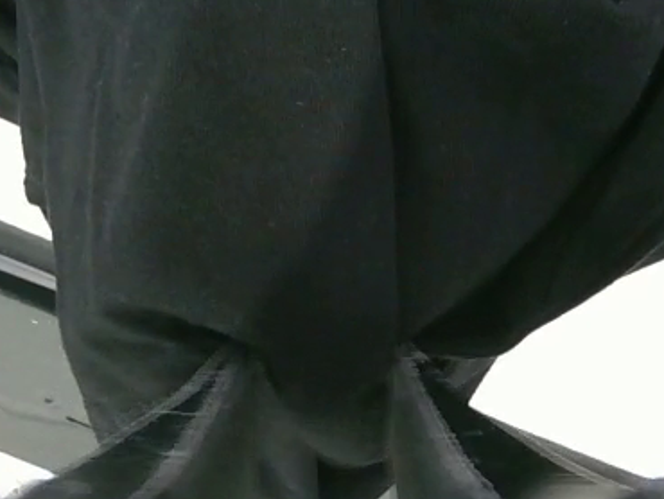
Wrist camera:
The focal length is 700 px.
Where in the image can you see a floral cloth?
The camera can't see the floral cloth from here.

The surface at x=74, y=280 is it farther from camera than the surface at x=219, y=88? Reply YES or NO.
YES

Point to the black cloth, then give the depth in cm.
x=332, y=133, 12 centimeters

